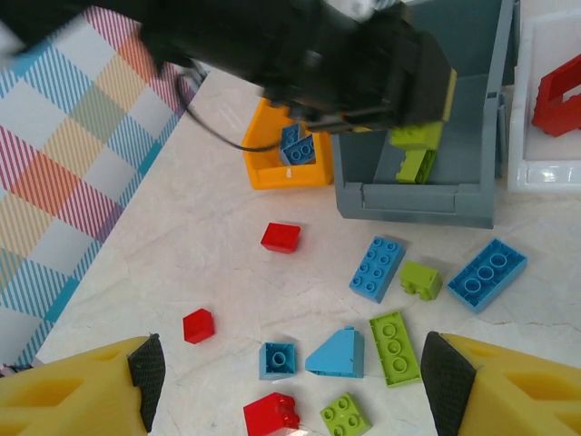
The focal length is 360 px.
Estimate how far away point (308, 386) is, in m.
0.358
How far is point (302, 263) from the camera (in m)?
0.438
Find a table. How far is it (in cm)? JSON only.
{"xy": [163, 235], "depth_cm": 60.1}
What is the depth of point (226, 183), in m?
0.593
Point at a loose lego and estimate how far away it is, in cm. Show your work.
Pixel: (376, 268)
Edge pixels: (363, 296), (391, 239)
Apparent size = sqrt((391 - 363)^2 + (296 - 239)^2) = 64 px
True size ≈ 6.6 cm
Distance = focal length * true size / apparent size = 360 * 6.6 / 64 = 37.1 cm
